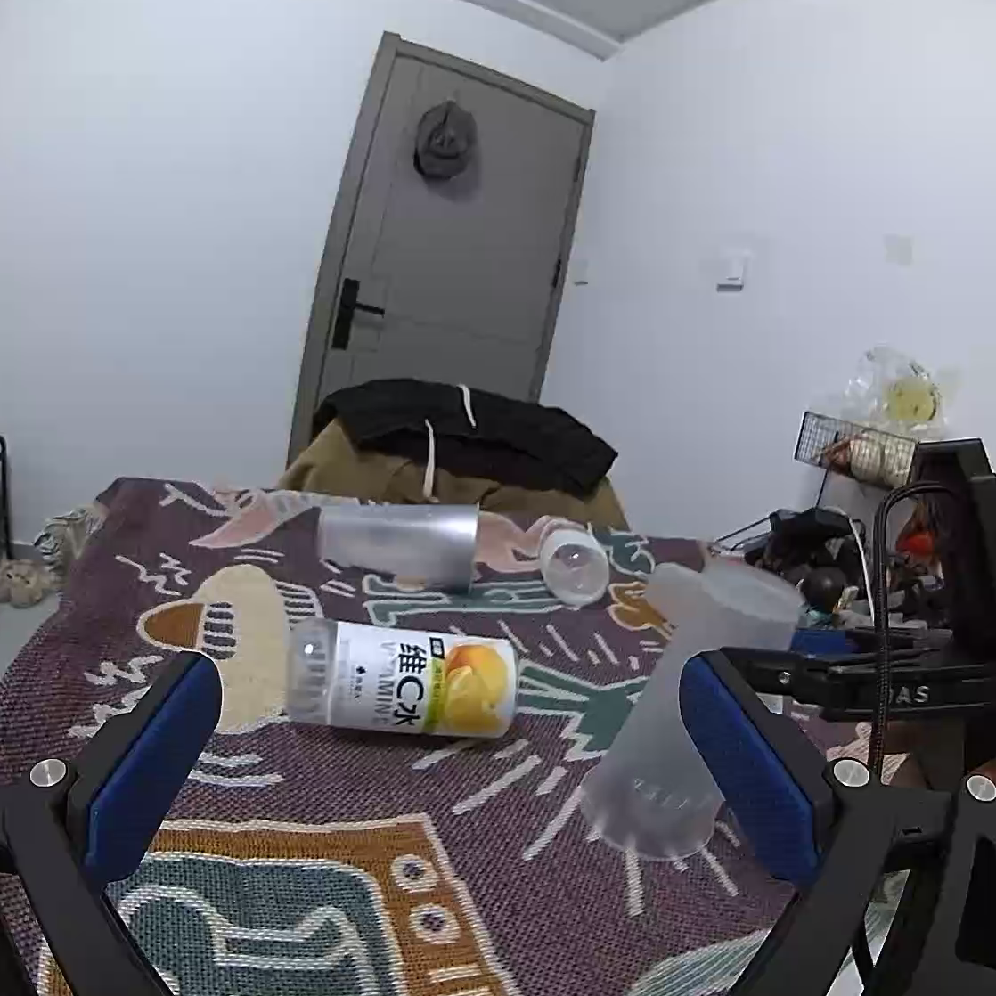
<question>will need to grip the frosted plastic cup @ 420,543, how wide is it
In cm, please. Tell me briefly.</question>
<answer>I'd put it at 6.8 cm.</answer>
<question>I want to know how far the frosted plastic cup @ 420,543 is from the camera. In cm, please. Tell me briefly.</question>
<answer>The camera is 50.7 cm from the frosted plastic cup @ 420,543.</answer>
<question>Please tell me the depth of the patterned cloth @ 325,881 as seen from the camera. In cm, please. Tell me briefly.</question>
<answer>Around 19.0 cm.</answer>
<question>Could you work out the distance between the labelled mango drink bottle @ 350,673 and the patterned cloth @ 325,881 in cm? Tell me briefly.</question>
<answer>Roughly 11.4 cm in a straight line.</answer>
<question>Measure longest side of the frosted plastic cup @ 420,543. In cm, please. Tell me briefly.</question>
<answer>About 15.5 cm.</answer>
